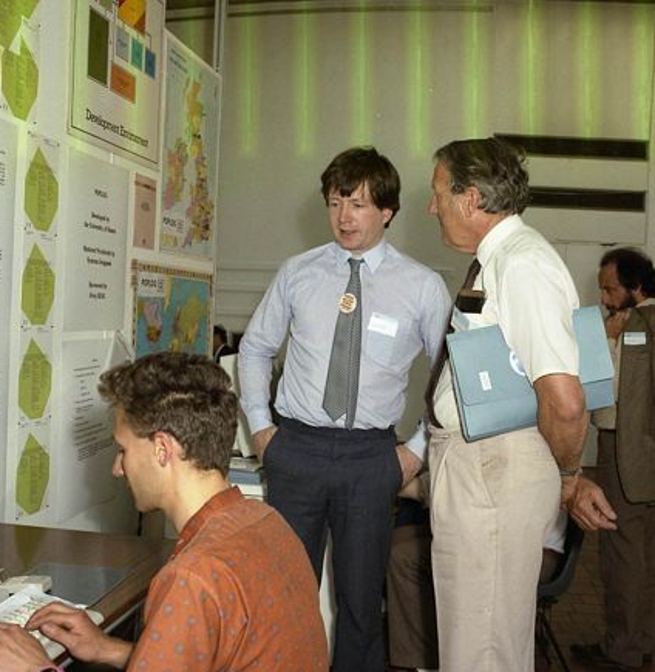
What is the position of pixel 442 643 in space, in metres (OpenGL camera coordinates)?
(0.26, -0.69, -2.07)

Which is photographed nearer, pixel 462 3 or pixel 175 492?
pixel 175 492

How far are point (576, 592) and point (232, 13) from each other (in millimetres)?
6400

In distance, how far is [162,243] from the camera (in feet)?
11.3

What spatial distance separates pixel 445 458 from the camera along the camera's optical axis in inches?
81.9

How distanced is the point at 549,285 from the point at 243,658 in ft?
3.64

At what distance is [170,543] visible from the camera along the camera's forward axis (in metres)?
2.33

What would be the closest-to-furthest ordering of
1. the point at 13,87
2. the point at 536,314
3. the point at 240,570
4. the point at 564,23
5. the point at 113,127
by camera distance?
the point at 240,570 < the point at 536,314 < the point at 13,87 < the point at 113,127 < the point at 564,23

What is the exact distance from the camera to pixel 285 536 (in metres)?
1.32

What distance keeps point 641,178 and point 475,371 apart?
24.6 ft

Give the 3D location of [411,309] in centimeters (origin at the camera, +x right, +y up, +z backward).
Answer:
(24, 8, -272)

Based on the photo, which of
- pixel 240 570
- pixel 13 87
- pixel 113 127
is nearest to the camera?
pixel 240 570

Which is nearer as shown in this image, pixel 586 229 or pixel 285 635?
pixel 285 635

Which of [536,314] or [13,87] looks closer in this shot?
[536,314]

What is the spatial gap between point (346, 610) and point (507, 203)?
3.97 feet

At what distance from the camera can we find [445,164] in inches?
85.4

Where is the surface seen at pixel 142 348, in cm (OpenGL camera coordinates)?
(-66, -4, -331)

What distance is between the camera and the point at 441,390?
6.99 ft

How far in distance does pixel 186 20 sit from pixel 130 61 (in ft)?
20.3

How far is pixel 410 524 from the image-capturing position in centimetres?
352

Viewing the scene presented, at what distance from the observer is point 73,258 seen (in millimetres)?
2775

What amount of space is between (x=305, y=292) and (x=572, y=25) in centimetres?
693

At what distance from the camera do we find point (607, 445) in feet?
12.4
